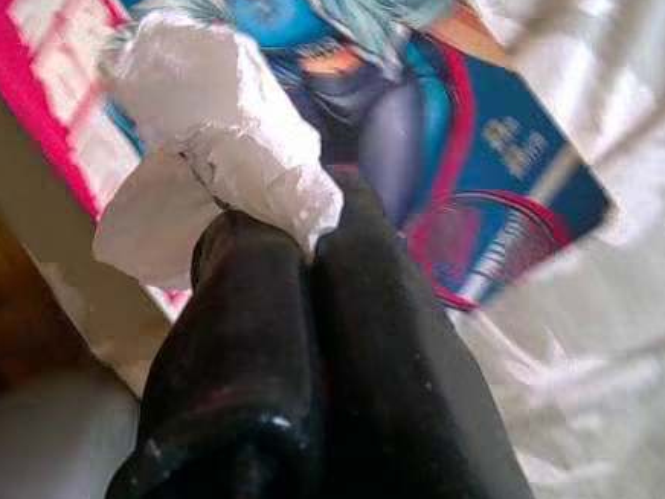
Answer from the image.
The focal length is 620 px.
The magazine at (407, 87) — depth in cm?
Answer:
22.0
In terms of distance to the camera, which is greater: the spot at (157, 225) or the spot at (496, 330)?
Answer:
spot at (496, 330)
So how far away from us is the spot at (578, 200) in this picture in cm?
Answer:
22.5
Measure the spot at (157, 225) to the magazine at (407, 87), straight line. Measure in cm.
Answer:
14.2
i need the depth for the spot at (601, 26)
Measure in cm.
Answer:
24.5
